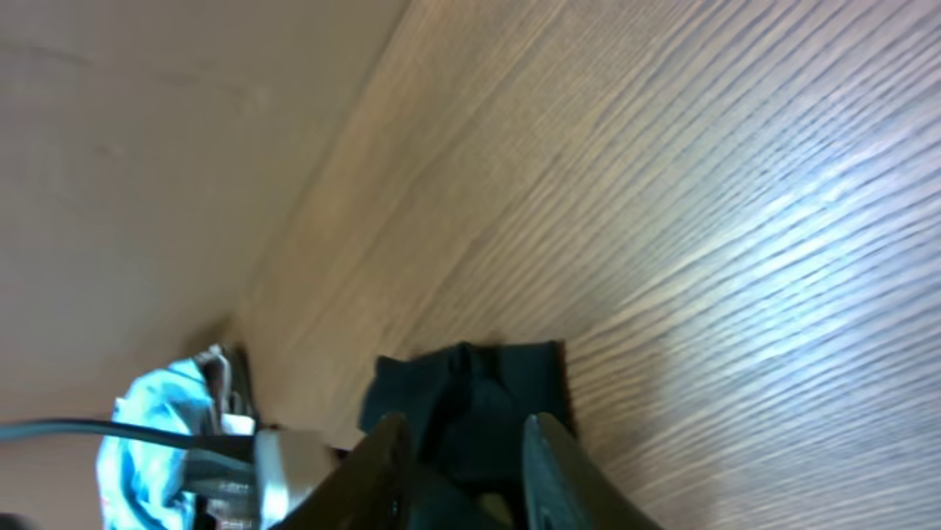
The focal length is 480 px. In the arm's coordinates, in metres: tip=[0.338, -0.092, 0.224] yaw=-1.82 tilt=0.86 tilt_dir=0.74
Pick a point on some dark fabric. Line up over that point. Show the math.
Dark fabric: at (468, 390)
Spot straight below the gripper: (763, 329)
Error right in the picture ≈ -0.207 m
Error up in the picture ≈ -0.068 m
Picture right, in the arm's axes = (cos(yaw), sin(yaw)) = (cos(-1.82), sin(-1.82)) = (-0.247, -0.969)
Picture up, in the arm's axes = (-sin(yaw), cos(yaw)) = (0.969, -0.247)
Move = error right × picture right + error up × picture up = -0.207 × (-0.247, -0.969) + (-0.068) × (0.969, -0.247) = (-0.015, 0.217) m
New position = tip + move = (0.338, -0.092) + (-0.015, 0.217) = (0.323, 0.125) m
Distance to move = √((-0.015)² + 0.217²) = 0.218 m
Lined up already (within 0.02 m)? 0.218 ≥ 0.02, so no
